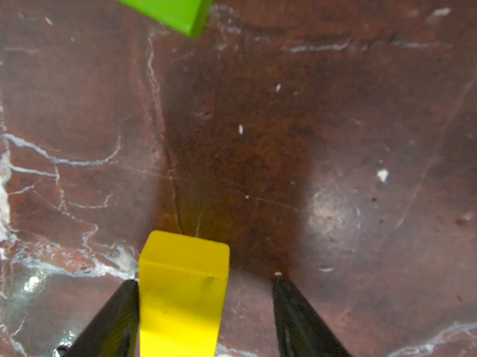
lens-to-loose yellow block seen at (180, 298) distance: 8cm.
